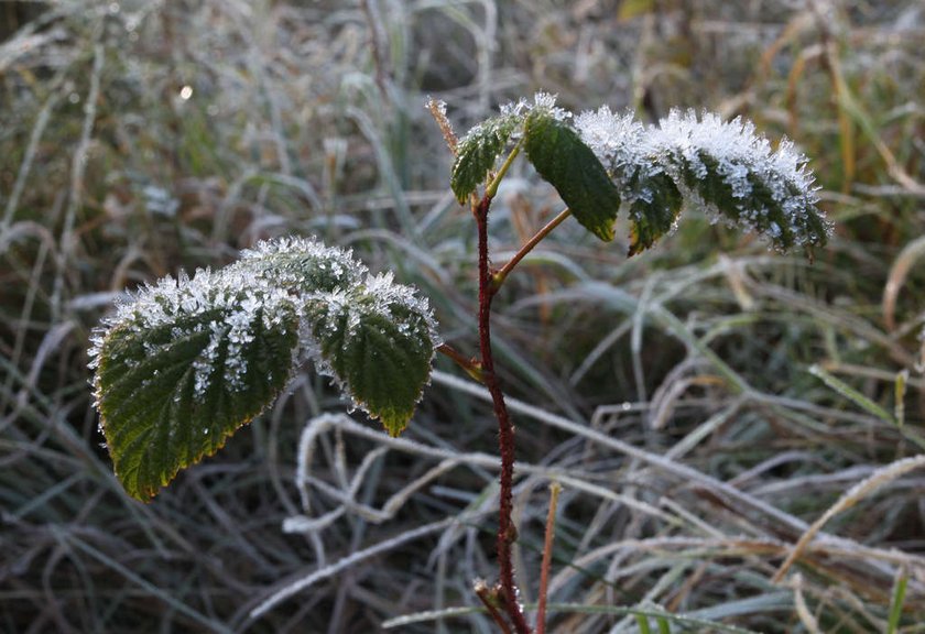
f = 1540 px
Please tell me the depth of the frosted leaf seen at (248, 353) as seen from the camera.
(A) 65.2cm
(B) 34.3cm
(B) 34.3cm
